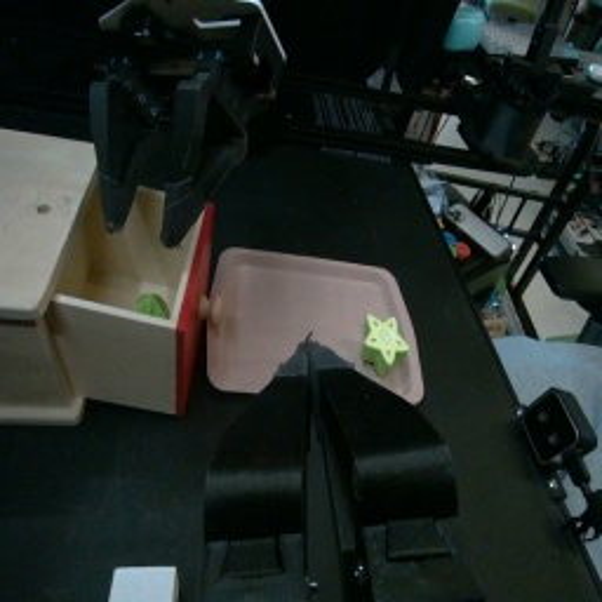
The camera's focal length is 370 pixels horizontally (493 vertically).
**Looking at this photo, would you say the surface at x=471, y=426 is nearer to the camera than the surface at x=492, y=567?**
no

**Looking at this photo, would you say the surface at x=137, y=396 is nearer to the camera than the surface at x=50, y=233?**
no

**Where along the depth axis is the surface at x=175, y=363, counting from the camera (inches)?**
approx. 11.0 in

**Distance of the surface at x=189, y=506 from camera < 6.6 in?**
no

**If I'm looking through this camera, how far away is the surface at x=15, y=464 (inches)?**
approx. 10.9 in

